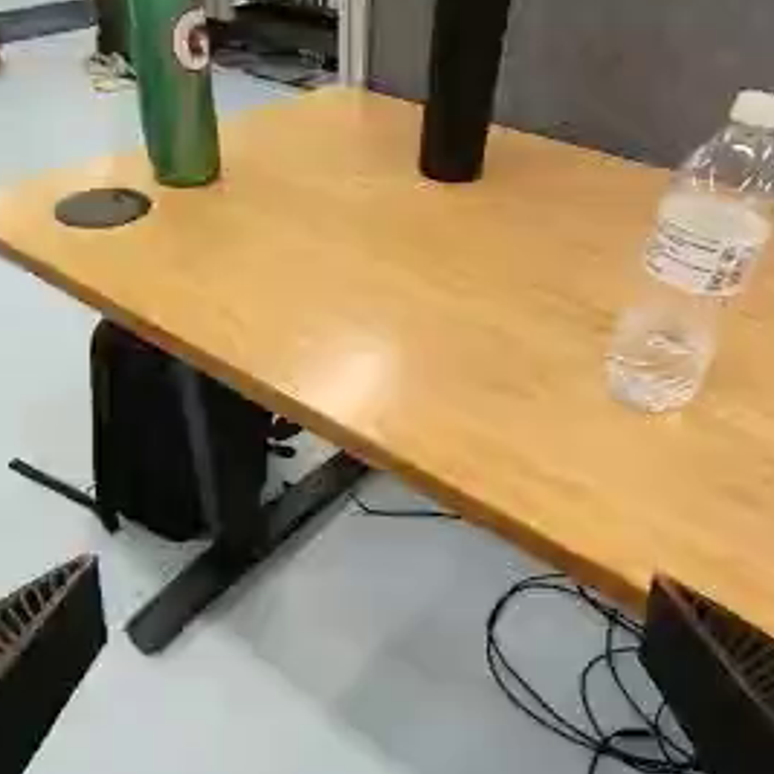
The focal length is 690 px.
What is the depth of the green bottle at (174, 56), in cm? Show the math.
Physical size ≈ 7.2 cm
Endpoints: (130, 63), (208, 51)
Size in the image = √((208 - 130)² + (63 - 51)²) = 79 px
Distance = focal length · physical size / size in the image = 690 · 7.2 / 79 = 62.9 cm
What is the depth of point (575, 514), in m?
0.388
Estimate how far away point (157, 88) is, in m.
0.651
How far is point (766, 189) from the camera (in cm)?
36.9
